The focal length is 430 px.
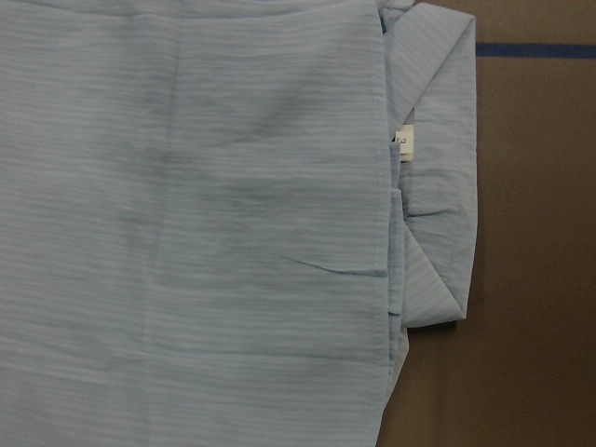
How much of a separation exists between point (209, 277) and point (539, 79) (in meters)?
0.26

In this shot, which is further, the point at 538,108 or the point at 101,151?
the point at 101,151

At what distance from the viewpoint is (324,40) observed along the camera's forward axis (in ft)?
0.99

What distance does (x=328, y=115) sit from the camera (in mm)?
294

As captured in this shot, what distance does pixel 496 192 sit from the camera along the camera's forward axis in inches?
10.90

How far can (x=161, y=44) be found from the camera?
12.30 inches

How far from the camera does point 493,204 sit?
0.28 metres

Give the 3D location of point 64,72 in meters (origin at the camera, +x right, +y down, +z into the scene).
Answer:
(-0.174, -0.112, 0.320)

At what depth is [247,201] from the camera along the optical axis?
0.949 feet

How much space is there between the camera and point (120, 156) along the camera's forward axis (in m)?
0.30

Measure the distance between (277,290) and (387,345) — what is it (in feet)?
0.26

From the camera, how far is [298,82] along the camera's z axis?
298mm

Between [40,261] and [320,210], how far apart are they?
0.646 feet

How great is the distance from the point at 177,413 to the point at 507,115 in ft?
0.95

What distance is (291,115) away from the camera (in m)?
0.30

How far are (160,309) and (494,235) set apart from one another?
8.73 inches

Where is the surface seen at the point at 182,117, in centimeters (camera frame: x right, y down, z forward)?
(-8.1, -7.3, 30.2)

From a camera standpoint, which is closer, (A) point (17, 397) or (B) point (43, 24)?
(A) point (17, 397)

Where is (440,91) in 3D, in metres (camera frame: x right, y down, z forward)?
(0.094, -0.087, 0.286)

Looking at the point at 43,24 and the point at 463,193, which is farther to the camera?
the point at 43,24

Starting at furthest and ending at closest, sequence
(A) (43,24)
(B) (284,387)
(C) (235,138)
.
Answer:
(A) (43,24) > (C) (235,138) > (B) (284,387)

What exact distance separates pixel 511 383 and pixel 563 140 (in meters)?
0.16

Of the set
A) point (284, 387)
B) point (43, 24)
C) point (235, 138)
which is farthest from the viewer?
point (43, 24)
